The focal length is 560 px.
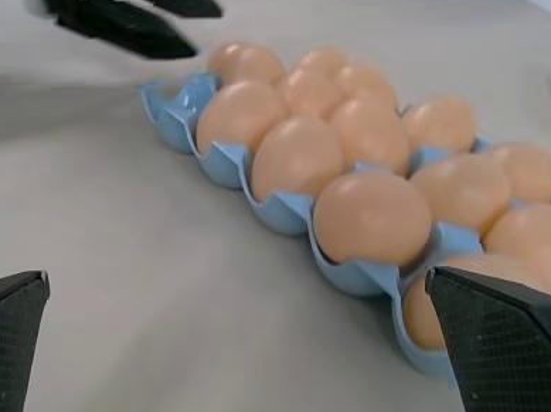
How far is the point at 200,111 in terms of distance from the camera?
301mm

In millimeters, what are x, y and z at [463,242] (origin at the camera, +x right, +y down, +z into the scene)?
(74, 15, 231)

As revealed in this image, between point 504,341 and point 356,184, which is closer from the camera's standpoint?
point 504,341

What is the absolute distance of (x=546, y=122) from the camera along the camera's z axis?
0.480 meters

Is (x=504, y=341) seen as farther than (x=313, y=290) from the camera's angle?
No

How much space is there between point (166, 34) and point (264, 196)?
12.6cm

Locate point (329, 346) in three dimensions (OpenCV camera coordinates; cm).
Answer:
(2.2, 5.7, 22.7)

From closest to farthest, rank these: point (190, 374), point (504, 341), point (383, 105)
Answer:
point (504, 341) < point (190, 374) < point (383, 105)

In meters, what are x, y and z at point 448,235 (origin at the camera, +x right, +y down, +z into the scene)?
(0.068, 0.012, 0.231)

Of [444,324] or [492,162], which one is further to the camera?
[492,162]

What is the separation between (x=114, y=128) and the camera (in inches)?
14.16

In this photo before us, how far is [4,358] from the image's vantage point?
76 millimetres

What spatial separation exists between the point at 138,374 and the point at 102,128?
207 mm

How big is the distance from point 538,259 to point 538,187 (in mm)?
60

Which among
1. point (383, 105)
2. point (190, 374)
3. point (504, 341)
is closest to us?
point (504, 341)

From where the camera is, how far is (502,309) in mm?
83

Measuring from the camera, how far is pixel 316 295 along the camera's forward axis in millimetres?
255

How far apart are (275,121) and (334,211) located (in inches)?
2.97

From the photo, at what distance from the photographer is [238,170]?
0.272m

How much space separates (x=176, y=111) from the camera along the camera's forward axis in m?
0.297

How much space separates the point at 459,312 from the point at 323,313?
0.150 m

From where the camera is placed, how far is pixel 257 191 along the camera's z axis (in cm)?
26.1

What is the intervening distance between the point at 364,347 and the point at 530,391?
0.520 ft
